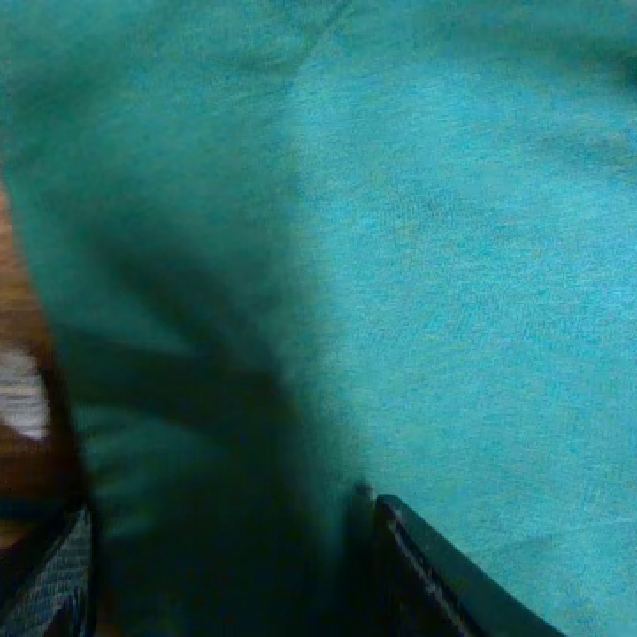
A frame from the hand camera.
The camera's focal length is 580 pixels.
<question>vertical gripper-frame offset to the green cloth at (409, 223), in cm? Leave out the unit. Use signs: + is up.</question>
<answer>+4.2</answer>
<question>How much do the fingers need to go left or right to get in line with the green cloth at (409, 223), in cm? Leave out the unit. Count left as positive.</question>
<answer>-3.2</answer>
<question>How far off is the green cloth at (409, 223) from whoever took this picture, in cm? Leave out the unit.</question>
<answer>10.6</answer>
